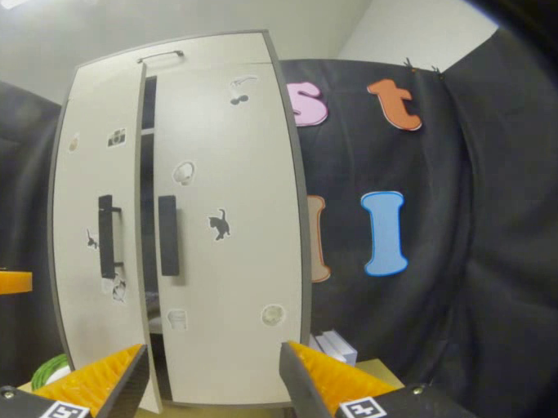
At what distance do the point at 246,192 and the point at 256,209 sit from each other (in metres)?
0.038

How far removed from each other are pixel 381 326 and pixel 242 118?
2.910 ft

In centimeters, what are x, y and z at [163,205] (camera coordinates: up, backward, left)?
(0.9, -37.7, 17.6)

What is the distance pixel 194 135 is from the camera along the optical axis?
449 mm

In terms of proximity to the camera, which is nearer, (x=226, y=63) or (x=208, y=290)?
(x=208, y=290)

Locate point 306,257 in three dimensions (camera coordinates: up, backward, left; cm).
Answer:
(-9.4, -44.9, -5.0)

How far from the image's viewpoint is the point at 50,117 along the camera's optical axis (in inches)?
29.74

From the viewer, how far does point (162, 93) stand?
1.512ft

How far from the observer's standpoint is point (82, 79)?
1.551ft

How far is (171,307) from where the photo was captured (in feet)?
1.284

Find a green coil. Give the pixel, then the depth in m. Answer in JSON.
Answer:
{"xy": [51, 370], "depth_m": 0.354}

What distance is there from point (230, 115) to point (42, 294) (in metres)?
0.903

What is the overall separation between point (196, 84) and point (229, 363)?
62.8 centimetres

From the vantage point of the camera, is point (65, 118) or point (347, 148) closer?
point (65, 118)

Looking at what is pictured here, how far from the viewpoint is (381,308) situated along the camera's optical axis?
837mm

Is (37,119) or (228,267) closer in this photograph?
(228,267)

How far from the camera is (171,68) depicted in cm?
50.3

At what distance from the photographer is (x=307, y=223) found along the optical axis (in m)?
0.460
